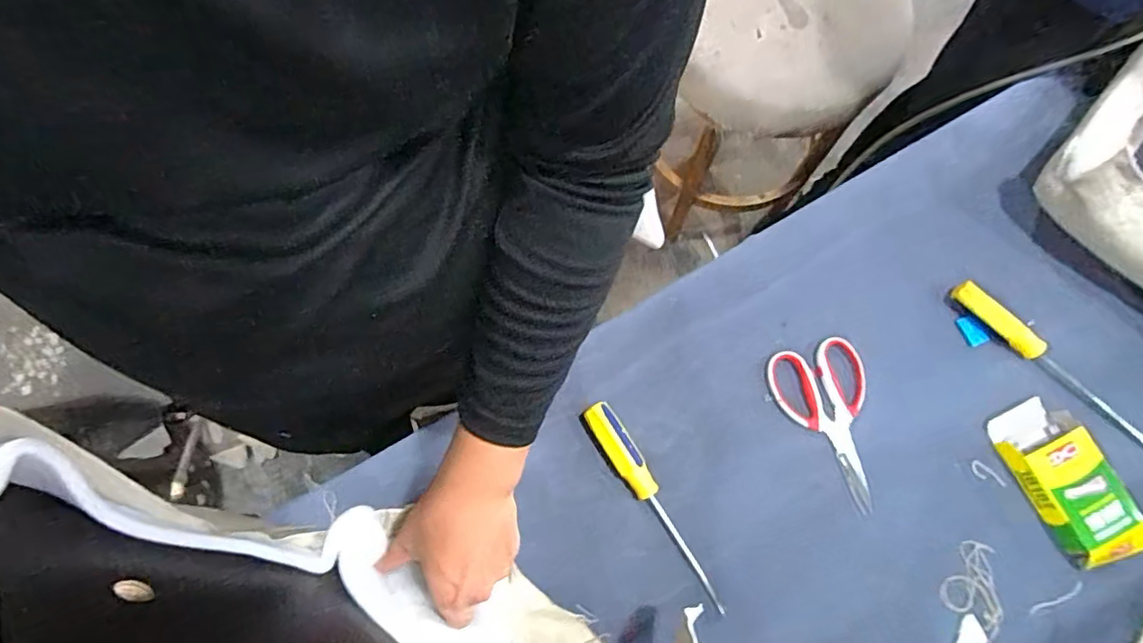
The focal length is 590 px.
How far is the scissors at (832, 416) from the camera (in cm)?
65.0
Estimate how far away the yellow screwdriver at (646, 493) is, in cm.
61.6
